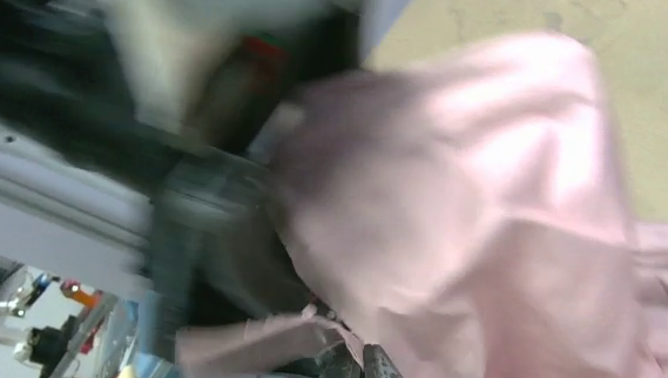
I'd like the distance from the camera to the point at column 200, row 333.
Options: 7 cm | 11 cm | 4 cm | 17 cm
17 cm
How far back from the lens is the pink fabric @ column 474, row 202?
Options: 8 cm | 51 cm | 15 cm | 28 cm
15 cm
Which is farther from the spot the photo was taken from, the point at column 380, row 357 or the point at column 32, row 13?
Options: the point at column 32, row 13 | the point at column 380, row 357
the point at column 32, row 13
